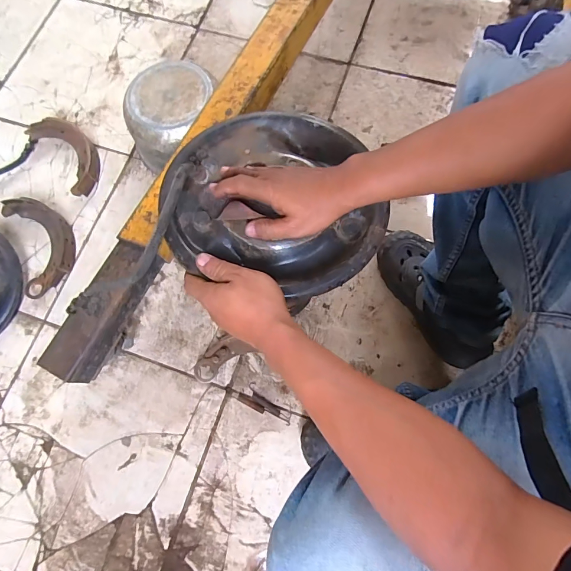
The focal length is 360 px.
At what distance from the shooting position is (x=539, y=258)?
0.369m

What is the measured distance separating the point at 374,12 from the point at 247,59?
469 millimetres

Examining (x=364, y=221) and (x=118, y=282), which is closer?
(x=364, y=221)

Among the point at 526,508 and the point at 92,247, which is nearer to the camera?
the point at 526,508

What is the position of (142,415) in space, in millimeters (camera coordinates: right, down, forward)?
(-263, 239, 665)

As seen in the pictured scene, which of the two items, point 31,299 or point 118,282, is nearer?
point 118,282

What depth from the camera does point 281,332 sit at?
32.6cm

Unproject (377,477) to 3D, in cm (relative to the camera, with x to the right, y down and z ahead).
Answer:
(6.1, 12.7, 23.9)

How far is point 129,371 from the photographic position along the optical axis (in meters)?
0.688

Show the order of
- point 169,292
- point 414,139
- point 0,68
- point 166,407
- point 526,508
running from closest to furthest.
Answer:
point 526,508, point 414,139, point 166,407, point 169,292, point 0,68

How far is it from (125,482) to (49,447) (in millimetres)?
157

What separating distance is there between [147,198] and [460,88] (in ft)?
1.574

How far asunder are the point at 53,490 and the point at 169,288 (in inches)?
16.06

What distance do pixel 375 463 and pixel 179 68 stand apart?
79.3 cm

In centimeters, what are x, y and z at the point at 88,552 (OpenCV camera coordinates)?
(-33.1, 45.0, 60.9)

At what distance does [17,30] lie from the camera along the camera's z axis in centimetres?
89.6

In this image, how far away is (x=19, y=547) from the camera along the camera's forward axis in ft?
1.999

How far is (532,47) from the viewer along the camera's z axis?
0.350 meters

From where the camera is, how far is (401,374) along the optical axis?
663mm

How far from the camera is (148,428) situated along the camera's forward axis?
2.168 feet

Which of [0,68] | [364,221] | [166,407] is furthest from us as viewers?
[0,68]

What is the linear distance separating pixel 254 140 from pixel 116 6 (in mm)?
809

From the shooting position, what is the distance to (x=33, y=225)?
2.509 feet
